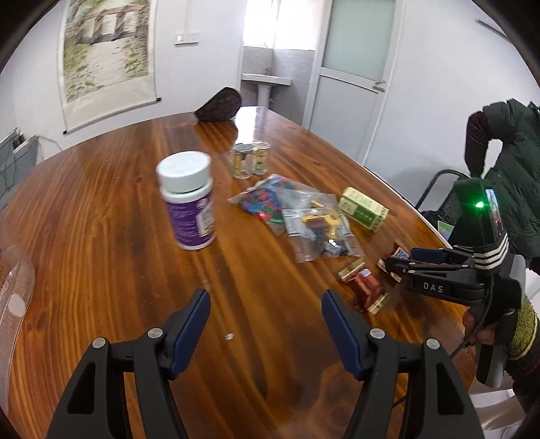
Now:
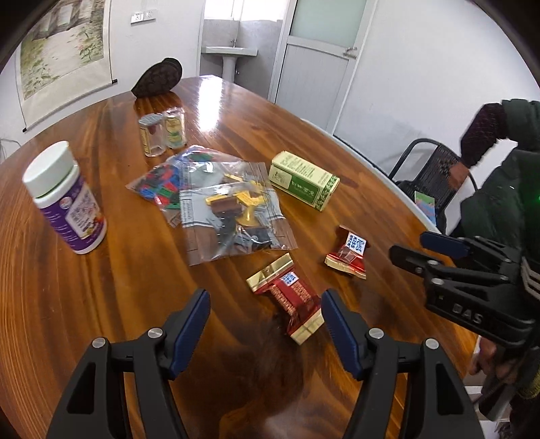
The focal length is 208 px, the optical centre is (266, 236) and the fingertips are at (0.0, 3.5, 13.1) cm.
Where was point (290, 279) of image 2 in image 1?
[366, 272]
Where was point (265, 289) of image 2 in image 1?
[350, 279]
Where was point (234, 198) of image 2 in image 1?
[322, 219]
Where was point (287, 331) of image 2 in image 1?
[365, 306]
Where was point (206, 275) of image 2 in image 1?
[308, 271]
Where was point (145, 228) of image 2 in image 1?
[252, 235]
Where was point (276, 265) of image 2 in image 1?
[355, 265]
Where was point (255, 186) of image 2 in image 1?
[333, 212]
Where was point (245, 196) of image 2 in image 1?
[329, 218]
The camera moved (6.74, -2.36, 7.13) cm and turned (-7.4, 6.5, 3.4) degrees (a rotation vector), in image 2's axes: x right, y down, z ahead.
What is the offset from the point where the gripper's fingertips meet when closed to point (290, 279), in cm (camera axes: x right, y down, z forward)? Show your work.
In image 1: (366, 272)
Lens distortion: too large to triangulate
Depth by eye ~ 14.4 cm
Right of the camera = (x - centre x) * depth / focal length = (290 - 266) * 14.4 / 208 = 1.7 cm
Down from the camera = (y - centre y) * depth / focal length = (279 - 236) * 14.4 / 208 = 3.0 cm
Offset = (right, down, depth) - fingertips = (1.7, 3.0, 14.4) - (0.0, 3.5, 13.1) = (1.7, -0.5, 1.3) cm
If I closed now, would that point be between the fingertips? maybe
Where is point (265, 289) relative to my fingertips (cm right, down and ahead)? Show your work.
In image 1: (350, 279)
Lens distortion: too large to triangulate
Depth by eye ~ 14.2 cm
Right of the camera = (x - centre x) * depth / focal length = (265 - 266) * 14.2 / 208 = -0.1 cm
Down from the camera = (y - centre y) * depth / focal length = (289 - 236) * 14.2 / 208 = 3.6 cm
Offset = (right, down, depth) - fingertips = (-0.1, 3.6, 14.2) - (0.0, 3.5, 13.1) = (-0.1, 0.1, 1.1) cm
If I closed now, would that point be between the fingertips? maybe
